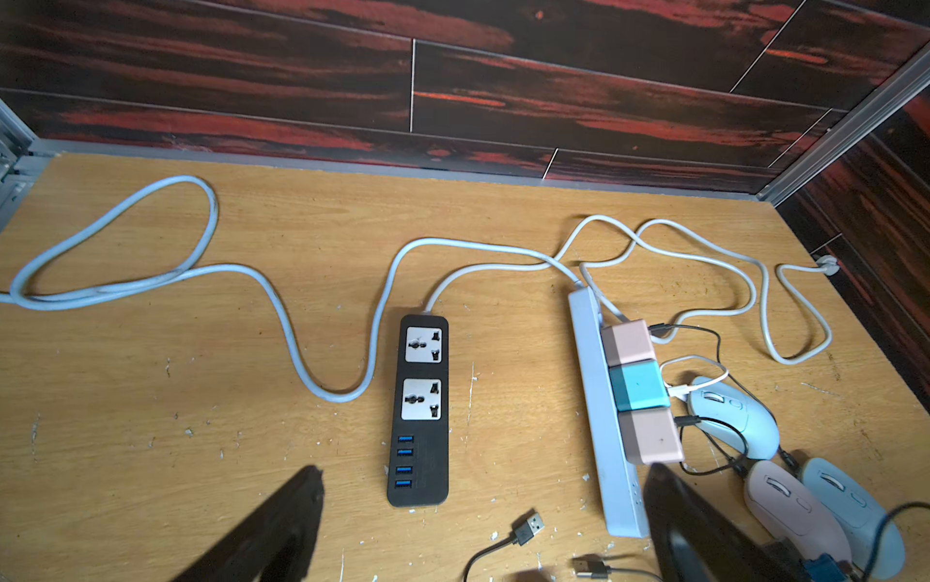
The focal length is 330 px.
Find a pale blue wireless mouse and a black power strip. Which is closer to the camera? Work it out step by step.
Pale blue wireless mouse: pixel (721, 403), depth: about 35.6 cm
Black power strip: pixel (418, 467), depth: about 26.4 cm
Comparison: 26.4 < 35.6
Closer to the camera: black power strip
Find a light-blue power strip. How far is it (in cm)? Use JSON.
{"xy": [621, 498], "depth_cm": 27.2}
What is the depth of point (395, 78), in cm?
37.9
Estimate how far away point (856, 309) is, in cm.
55.3
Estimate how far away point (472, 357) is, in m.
0.353
